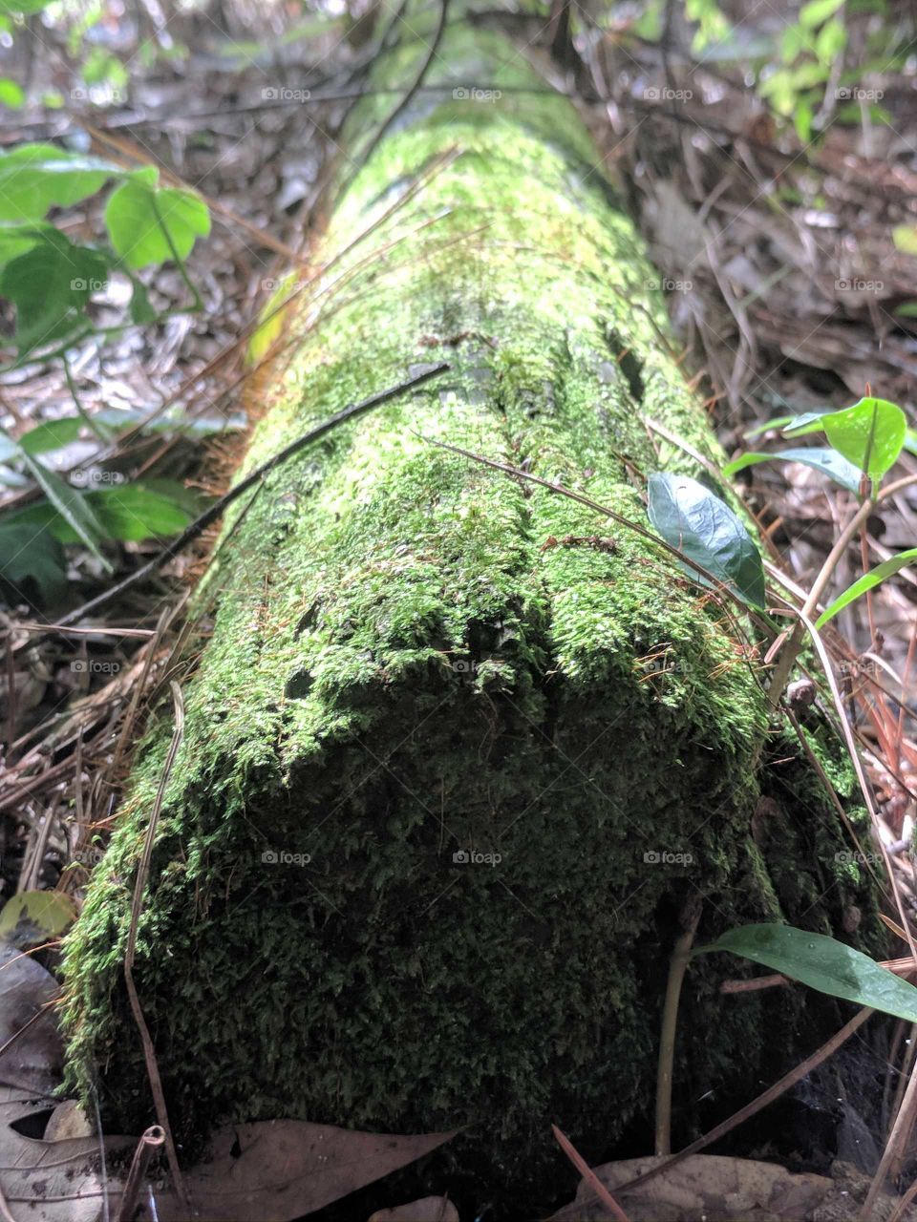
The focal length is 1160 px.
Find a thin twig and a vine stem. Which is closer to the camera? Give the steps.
Thin twig: at (132, 943), depth: about 38.1 cm
Vine stem: at (812, 601), depth: about 43.3 cm
Depths: 38.1 < 43.3
Answer: thin twig
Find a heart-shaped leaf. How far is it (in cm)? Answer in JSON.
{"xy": [707, 536], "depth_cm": 42.4}
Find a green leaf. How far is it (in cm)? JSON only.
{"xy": [121, 511], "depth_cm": 60.9}
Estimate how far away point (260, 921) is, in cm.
38.9
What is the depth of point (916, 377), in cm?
85.4
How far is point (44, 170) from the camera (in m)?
0.600
